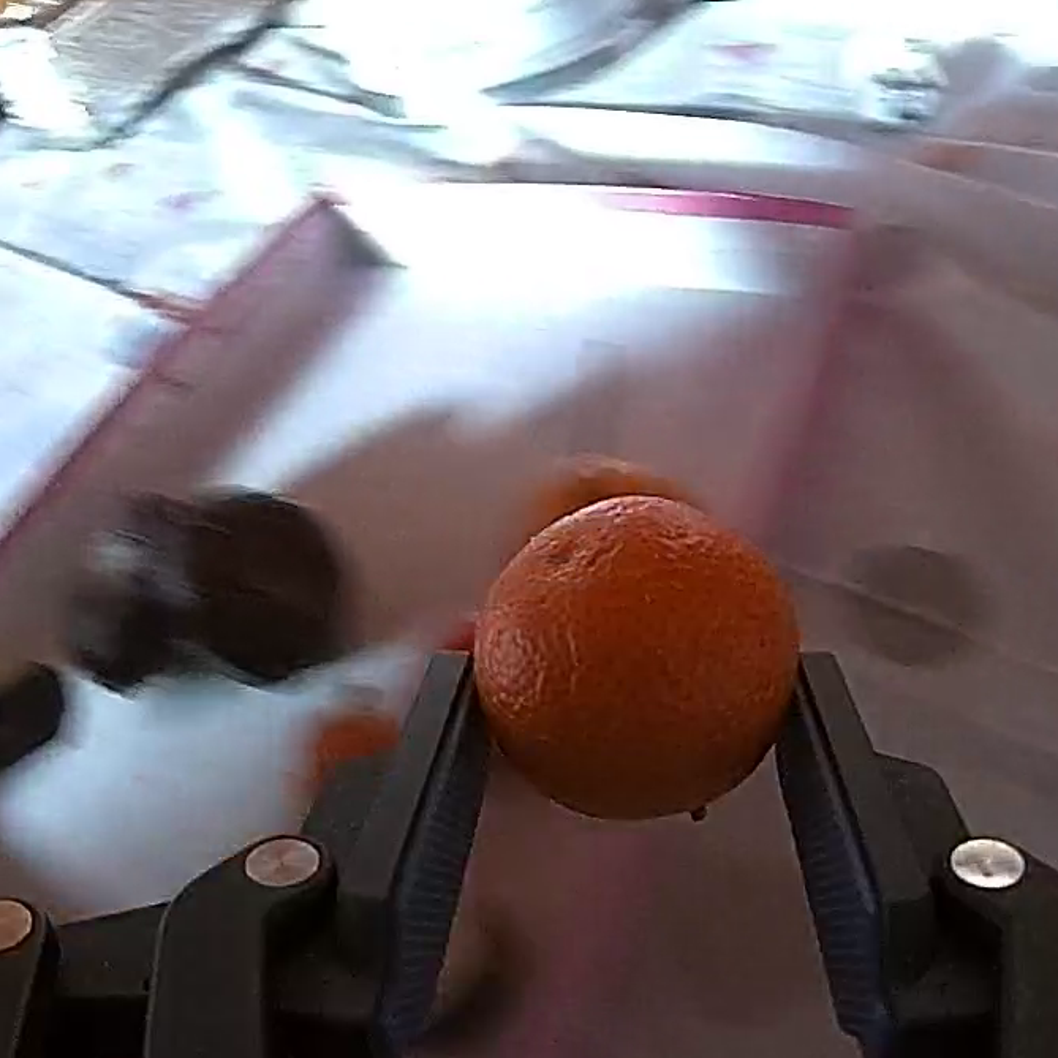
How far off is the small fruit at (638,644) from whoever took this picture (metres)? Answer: 0.102 metres.
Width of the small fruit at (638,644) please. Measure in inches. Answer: Around 1.4 inches across.
